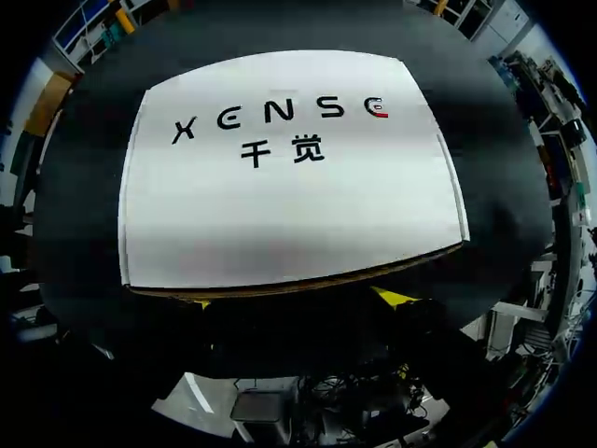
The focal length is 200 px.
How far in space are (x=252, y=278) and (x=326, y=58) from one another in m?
0.138

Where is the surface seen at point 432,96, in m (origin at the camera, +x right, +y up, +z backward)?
(0.136, 0.127, -0.139)

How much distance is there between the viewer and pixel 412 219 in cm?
8.4

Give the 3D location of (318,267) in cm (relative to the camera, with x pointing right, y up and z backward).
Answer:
(0.8, -2.0, -8.1)

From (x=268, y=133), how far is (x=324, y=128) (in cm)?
2.7

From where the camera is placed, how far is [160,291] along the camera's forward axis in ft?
0.256

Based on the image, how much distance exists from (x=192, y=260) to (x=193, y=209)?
0.024 metres

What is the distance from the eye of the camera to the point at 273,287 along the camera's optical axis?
8.1 centimetres

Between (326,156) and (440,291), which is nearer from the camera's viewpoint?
(326,156)

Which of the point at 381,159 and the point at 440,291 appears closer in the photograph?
the point at 381,159

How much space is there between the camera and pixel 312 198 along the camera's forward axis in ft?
0.276

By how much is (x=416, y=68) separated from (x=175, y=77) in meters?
0.240

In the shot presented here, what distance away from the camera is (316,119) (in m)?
0.089

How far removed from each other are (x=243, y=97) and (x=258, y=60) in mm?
38

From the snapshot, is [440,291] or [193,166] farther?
[440,291]

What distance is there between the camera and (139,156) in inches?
3.37

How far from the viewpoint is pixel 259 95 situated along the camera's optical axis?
91mm

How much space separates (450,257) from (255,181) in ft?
0.492

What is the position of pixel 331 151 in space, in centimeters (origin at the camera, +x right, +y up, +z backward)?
(1.5, 3.2, -8.7)

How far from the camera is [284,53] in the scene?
9.8 centimetres

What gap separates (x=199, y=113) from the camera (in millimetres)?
90
